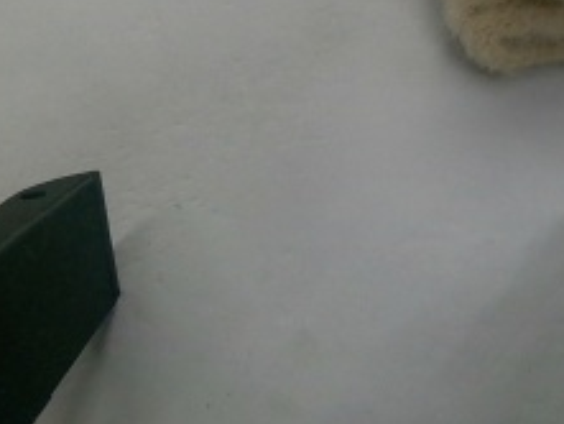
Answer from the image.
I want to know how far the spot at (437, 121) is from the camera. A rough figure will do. 4 inches.
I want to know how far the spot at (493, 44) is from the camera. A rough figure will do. 4 inches.
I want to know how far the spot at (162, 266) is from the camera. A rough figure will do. 4 inches.
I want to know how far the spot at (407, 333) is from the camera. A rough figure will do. 4 inches.
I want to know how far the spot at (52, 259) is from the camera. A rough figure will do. 3 inches.
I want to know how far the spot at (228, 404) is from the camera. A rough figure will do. 4 inches.
